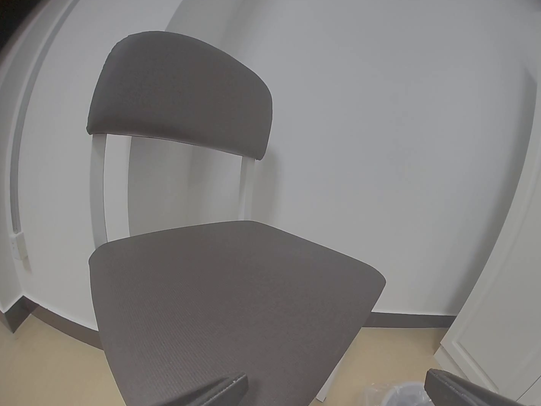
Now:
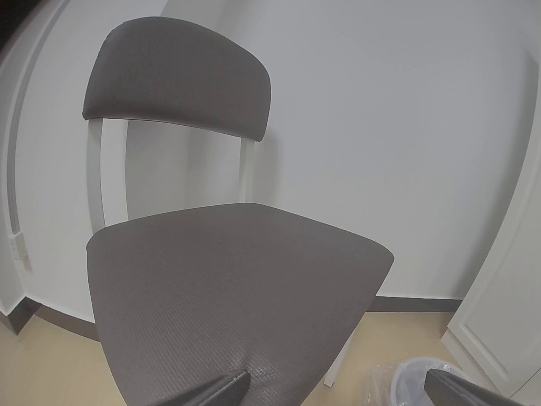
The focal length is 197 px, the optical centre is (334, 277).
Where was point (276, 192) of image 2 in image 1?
[275, 210]
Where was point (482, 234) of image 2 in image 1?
[477, 251]
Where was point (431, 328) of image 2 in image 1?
[425, 344]
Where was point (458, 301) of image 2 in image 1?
[452, 317]
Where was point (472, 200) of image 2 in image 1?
[467, 219]
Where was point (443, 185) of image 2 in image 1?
[439, 204]
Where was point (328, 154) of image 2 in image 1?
[326, 173]
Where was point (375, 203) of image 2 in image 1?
[371, 222]
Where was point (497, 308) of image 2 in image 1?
[489, 326]
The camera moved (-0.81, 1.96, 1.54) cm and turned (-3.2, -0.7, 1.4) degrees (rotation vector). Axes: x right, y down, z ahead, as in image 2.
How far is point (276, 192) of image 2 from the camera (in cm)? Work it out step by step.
Same point in image 1: (275, 210)
Lens distortion: small
Without the rotation = (275, 210) rotated by (3.2, 0.7, -1.4) degrees = (275, 199)
Disparity in y = 199 - 192 = 7 px, too small to triangulate
Estimated depth ~ 57.8 cm
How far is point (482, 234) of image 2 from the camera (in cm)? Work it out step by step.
Same point in image 1: (477, 251)
Lens distortion: too large to triangulate
Estimated depth ~ 83.3 cm
